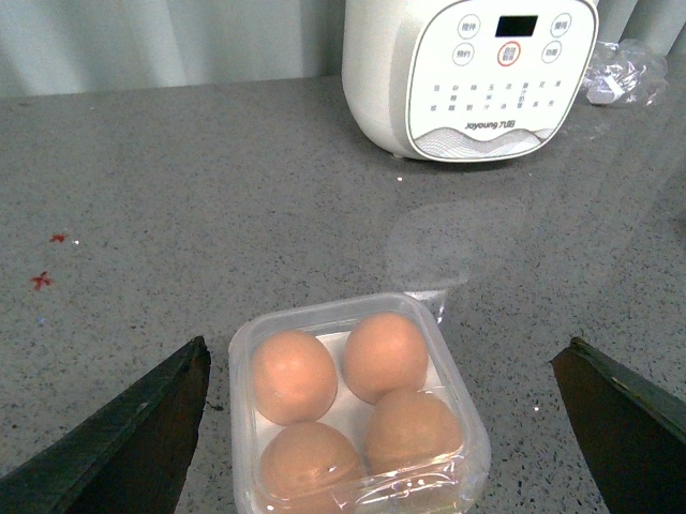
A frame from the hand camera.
how far is the spot at pixel (142, 288) from the spot at pixel (457, 292) in real life
Give it in centimetres. Answer in a sentence.
=> The real-world distance between the spot at pixel (457, 292) and the spot at pixel (142, 288) is approximately 21.6 cm.
Distance, the spot at pixel (563, 111) to the spot at pixel (203, 123) (centimetres)? Answer in a sentence.
=> The distance separating the spot at pixel (563, 111) and the spot at pixel (203, 123) is roughly 36.5 cm.
In this image, is the spot at pixel (457, 292) over 10 cm away from the camera? True or false?
=> True.
Depth reading at the spot at pixel (563, 111) (centimetres)? Answer in a sentence.
=> The range from the camera to the spot at pixel (563, 111) is 37.0 cm.
Estimate depth: the spot at pixel (70, 222). Give it in centimetres. Answer in a sentence.
=> Relative to the camera, the spot at pixel (70, 222) sits at a depth of 34.2 cm.
